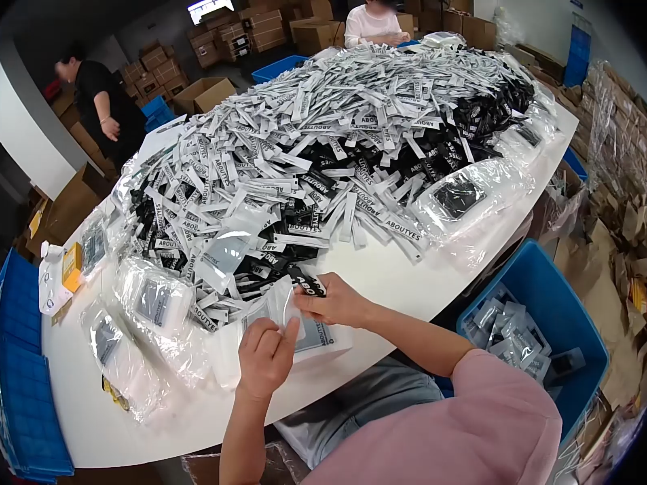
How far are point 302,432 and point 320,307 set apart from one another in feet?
1.29

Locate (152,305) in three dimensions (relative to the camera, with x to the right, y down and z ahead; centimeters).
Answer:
(-36.8, 13.9, 43.3)

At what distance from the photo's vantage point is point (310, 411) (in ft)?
1.68

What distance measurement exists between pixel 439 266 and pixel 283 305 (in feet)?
1.10

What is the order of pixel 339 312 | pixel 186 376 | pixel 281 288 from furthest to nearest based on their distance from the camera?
pixel 186 376
pixel 281 288
pixel 339 312

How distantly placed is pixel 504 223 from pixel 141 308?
2.816ft

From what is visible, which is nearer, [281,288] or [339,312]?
[339,312]

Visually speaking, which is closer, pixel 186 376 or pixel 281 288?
pixel 281 288

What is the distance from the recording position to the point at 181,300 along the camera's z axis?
1.446 ft

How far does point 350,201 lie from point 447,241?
242 millimetres

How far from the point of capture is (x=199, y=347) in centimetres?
43.1

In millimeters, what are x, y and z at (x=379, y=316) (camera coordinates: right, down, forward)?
(79, 104, 333)

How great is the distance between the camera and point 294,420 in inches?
19.60

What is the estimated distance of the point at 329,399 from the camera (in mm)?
523

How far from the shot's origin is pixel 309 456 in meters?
0.42

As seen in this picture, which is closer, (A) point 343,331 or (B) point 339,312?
(B) point 339,312

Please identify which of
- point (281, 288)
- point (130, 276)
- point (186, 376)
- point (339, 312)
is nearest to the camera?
point (339, 312)

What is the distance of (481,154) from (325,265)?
0.50 m

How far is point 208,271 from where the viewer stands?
492mm

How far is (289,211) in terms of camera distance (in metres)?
0.56

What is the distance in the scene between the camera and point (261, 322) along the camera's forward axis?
1.000 ft

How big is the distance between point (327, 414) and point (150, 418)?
435 millimetres

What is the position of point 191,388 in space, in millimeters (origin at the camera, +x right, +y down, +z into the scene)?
(-287, 327, 420)
